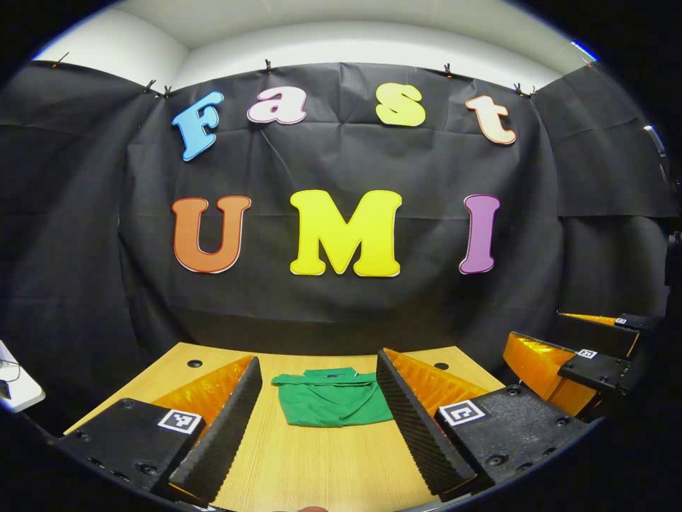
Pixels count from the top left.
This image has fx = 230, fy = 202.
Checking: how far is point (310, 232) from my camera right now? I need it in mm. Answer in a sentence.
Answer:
The depth is 594 millimetres.
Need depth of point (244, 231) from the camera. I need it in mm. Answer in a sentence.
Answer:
The camera is 582 millimetres from point (244, 231).
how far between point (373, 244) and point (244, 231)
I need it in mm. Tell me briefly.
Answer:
Just about 356 millimetres.
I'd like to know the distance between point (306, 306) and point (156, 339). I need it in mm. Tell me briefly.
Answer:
Just about 594 millimetres.
